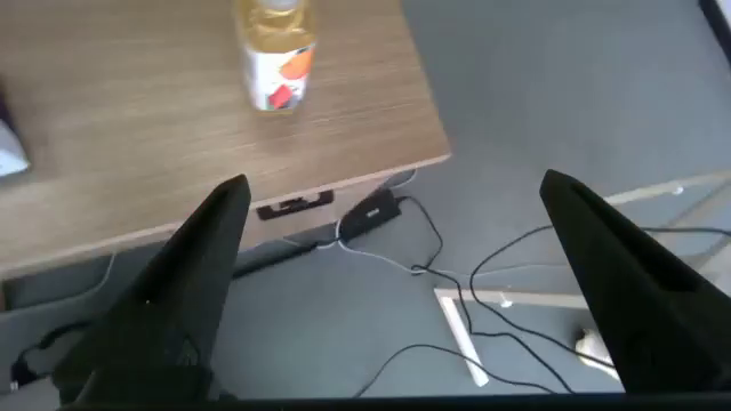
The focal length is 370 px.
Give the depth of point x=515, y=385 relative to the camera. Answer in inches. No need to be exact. 46 in
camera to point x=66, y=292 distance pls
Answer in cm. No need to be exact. 83 cm
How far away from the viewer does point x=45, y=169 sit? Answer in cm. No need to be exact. 34 cm
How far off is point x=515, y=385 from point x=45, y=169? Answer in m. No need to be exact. 1.29 m
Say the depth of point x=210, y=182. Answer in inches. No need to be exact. 15 in
